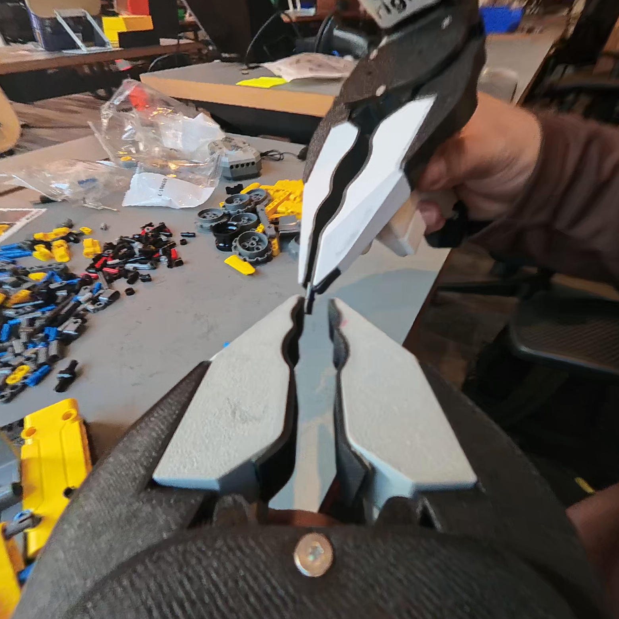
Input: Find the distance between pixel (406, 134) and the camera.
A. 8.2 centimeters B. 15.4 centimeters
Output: B
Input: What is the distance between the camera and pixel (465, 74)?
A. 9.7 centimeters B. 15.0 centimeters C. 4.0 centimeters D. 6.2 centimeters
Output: B
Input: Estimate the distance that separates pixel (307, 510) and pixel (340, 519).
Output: 2.0 centimeters
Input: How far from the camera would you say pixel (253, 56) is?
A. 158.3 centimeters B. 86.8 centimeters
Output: B
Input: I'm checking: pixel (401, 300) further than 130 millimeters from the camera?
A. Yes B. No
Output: A
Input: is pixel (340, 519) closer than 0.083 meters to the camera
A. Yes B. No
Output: B
